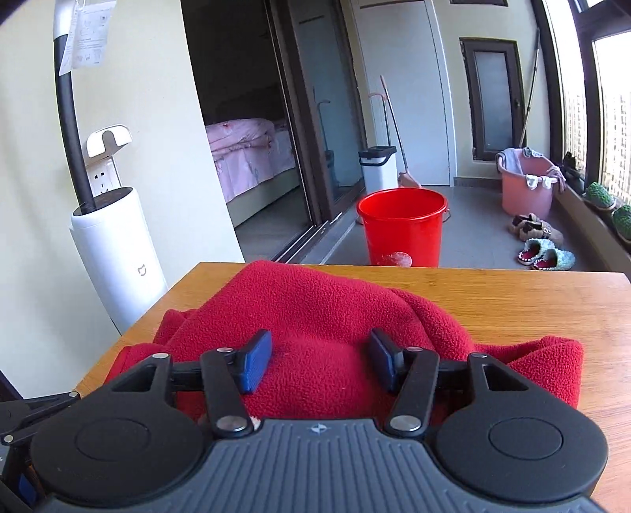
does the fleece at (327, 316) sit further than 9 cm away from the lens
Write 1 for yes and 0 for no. 1
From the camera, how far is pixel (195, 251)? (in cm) 76.1 cm
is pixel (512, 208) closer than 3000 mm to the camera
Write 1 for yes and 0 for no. 1
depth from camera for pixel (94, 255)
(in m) 0.309 m
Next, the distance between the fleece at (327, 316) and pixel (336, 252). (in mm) 1347 mm
